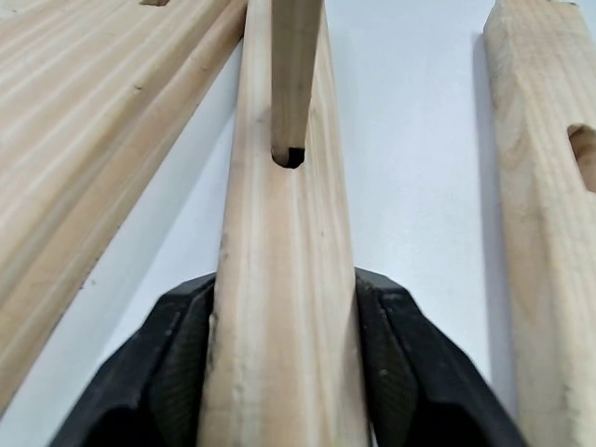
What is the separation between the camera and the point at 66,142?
97 millimetres

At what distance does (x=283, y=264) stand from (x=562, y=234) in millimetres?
91

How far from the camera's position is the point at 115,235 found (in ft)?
0.375

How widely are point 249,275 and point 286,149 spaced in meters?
0.043

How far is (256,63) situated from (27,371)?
0.147 metres

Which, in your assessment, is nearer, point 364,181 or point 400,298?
point 400,298

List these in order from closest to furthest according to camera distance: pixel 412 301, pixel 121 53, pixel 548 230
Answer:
pixel 412 301
pixel 548 230
pixel 121 53

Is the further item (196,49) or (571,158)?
(196,49)

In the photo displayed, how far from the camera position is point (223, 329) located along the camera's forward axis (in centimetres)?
7.3

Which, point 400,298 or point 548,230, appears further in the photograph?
point 548,230

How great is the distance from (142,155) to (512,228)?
0.510 feet

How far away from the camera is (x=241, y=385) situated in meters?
0.067

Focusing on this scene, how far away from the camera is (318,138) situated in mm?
104

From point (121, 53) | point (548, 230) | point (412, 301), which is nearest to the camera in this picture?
point (412, 301)

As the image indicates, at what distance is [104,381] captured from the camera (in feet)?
0.189

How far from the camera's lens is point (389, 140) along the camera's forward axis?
0.146m

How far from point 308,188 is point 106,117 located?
0.081 meters

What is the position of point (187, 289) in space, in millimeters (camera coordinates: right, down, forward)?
(-28, 11, 76)

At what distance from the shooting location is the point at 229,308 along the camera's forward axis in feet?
0.247

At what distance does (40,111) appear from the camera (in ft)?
0.347

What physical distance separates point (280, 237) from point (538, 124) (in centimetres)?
12.2

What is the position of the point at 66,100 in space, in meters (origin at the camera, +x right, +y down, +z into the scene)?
(-0.088, -0.058, 0.110)

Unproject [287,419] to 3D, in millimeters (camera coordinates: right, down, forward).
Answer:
(-1, 39, 64)
